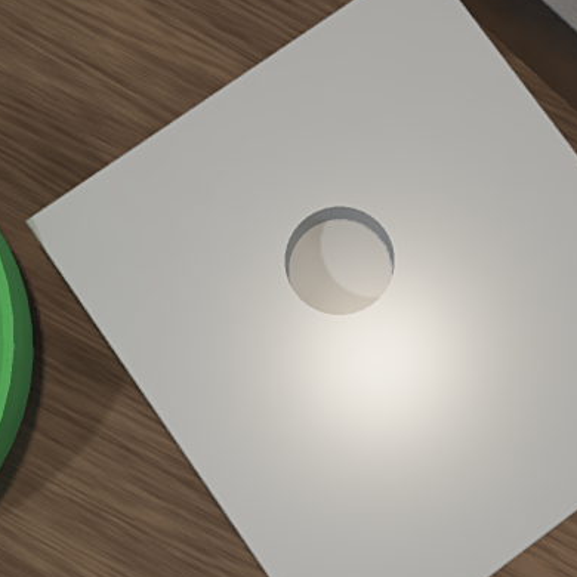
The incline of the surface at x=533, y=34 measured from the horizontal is 90°.
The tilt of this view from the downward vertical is 8°.
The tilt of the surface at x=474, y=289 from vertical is 90°.
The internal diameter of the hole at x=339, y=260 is 0.034 meters.
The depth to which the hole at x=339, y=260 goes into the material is 0.021 meters.
